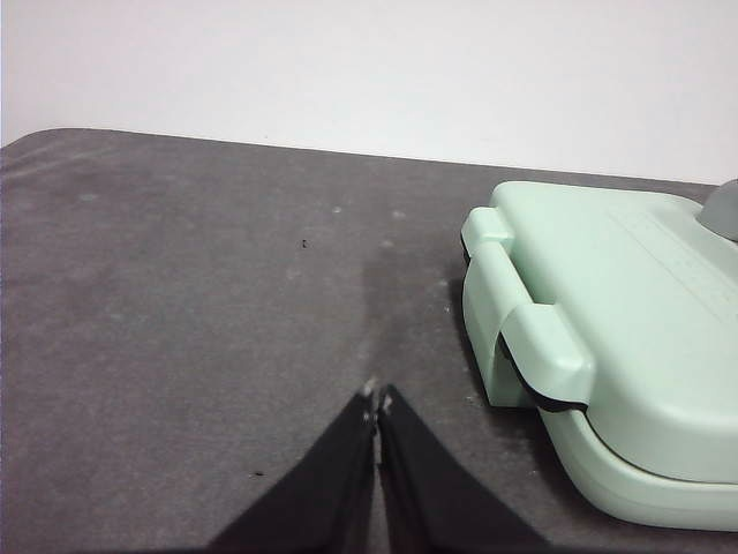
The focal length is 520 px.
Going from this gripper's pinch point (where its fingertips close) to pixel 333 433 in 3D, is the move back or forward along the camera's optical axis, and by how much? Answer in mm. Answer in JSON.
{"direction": "back", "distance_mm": 28}

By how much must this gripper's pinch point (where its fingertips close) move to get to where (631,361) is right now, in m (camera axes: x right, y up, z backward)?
(0.104, -0.005, -0.094)

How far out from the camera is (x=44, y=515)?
0.224 metres

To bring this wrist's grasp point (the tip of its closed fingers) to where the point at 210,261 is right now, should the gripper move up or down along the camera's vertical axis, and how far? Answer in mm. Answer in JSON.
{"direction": "up", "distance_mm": 43}

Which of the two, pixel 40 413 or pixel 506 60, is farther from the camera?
pixel 506 60

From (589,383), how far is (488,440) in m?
0.083

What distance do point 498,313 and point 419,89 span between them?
1.530 feet

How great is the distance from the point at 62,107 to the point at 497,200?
1.872 feet

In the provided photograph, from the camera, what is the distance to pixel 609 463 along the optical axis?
0.214 meters

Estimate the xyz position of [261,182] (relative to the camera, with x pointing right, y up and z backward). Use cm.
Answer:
(-12.9, 10.5, -58.0)

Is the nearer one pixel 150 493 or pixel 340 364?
pixel 150 493

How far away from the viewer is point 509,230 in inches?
13.50

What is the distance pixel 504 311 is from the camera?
278 millimetres

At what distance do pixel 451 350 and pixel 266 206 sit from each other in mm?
266

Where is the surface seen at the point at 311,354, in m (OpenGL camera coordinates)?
(-0.042, -0.049, -0.335)

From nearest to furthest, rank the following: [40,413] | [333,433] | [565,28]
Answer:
1. [333,433]
2. [40,413]
3. [565,28]

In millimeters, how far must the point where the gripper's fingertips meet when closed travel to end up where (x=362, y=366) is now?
209

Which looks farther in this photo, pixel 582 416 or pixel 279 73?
pixel 279 73

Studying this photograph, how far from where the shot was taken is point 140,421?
273 millimetres

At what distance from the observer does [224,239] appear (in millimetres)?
455

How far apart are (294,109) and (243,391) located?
0.466m

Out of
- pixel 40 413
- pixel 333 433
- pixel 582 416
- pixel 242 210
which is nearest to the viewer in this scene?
pixel 333 433

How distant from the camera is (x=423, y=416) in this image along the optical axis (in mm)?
299

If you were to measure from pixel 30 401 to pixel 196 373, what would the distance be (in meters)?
0.083

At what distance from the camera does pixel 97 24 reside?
1.992 ft

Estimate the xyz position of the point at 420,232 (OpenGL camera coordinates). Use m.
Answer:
(0.042, 0.044, -0.512)

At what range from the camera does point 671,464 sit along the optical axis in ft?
0.658
